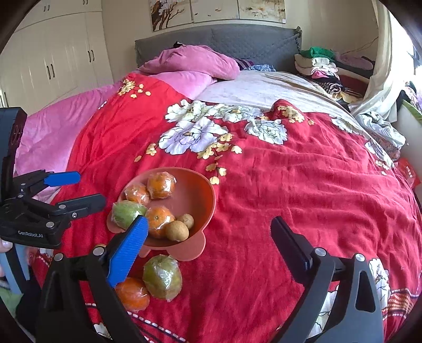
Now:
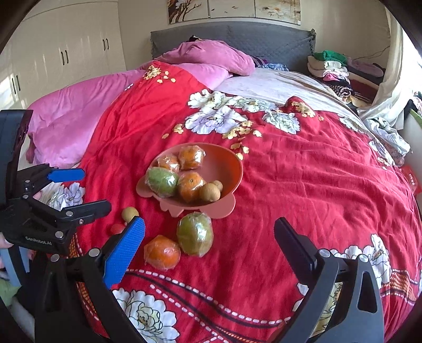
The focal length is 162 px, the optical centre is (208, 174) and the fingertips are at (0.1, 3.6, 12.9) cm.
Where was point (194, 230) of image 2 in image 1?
[158, 278]
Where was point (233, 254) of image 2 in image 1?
[204, 300]
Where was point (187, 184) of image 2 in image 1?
[152, 222]
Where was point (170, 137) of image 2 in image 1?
[142, 160]
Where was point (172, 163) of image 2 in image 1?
[140, 195]
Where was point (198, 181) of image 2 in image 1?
[164, 218]
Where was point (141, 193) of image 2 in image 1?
[111, 228]
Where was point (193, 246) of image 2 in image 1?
[159, 293]
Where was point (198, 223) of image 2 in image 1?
[162, 269]
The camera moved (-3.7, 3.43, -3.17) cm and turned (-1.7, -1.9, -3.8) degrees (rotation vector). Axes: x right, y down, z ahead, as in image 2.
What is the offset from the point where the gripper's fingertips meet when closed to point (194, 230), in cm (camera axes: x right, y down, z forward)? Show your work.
Match in image 1: (158, 278)
Lens distortion: too large to triangulate
Depth by eye: about 16.5 cm
Right of the camera: about -1.5 cm
Down from the camera: about 6.0 cm
From the fingertips = (right, down, depth) - fingertips = (-1.5, 6.0, 16.5) - (0.1, 3.6, 12.9) = (-1.6, 2.4, 3.6) cm
Would closing now pinch that exact spot? no
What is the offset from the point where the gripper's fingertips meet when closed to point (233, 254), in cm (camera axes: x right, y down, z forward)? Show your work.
Match in image 1: (204, 300)
Lens distortion: too large to triangulate
Depth by eye: about 16.7 cm
Right of the camera: about 2.8 cm
Down from the camera: about 9.1 cm
From the fingertips = (right, down, depth) - fingertips = (2.8, 9.1, 16.7) - (0.1, 3.6, 12.9) = (2.7, 5.5, 3.8) cm
Would closing now pinch that exact spot? no
